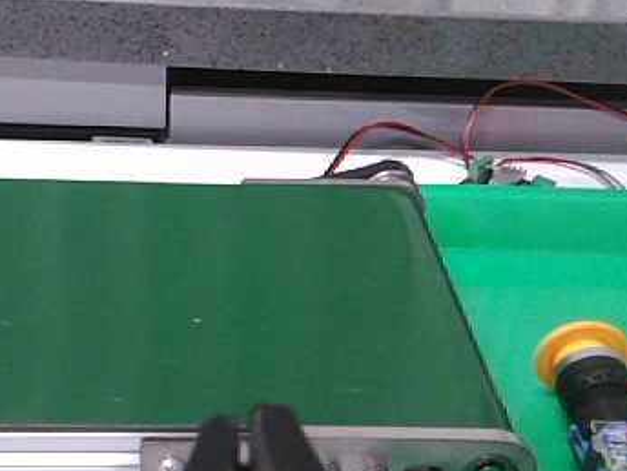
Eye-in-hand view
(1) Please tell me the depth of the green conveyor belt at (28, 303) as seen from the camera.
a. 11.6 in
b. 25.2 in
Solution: a.
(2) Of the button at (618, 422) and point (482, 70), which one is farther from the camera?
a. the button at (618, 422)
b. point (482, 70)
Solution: b.
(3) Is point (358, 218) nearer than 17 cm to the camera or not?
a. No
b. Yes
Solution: a.
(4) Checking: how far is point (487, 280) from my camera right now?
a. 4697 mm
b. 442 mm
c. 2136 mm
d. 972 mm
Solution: b.
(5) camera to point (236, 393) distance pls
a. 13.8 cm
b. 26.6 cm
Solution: b.
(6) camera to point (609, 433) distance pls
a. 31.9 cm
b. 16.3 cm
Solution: a.
